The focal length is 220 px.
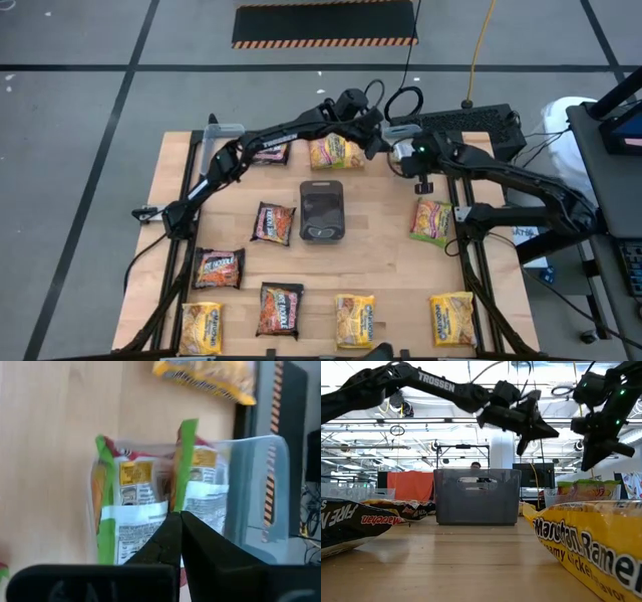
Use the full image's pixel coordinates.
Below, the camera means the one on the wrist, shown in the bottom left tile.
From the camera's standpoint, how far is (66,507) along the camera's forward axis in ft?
0.618

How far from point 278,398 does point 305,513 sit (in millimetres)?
1090

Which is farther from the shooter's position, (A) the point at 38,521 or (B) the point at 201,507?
(A) the point at 38,521

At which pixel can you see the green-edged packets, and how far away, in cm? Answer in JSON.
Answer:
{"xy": [142, 505], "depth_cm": 12.9}

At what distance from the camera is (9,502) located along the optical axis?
0.166 meters

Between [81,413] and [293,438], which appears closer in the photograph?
[81,413]

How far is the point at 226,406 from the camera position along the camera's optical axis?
0.281m

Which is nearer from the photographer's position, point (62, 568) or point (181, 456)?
point (62, 568)

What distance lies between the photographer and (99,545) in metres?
0.119

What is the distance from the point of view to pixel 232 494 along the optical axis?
0.286 meters

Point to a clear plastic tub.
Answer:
[257,498]

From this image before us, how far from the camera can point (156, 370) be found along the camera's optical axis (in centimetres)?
20.4

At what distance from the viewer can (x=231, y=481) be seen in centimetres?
28.7

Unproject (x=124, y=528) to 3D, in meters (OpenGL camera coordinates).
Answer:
(-0.021, -0.027, -0.125)

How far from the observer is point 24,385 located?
0.167m

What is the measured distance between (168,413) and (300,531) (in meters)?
2.259

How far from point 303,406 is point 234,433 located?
2.086 meters

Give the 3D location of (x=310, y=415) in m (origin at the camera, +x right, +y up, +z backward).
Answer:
(1.368, 0.597, -1.992)
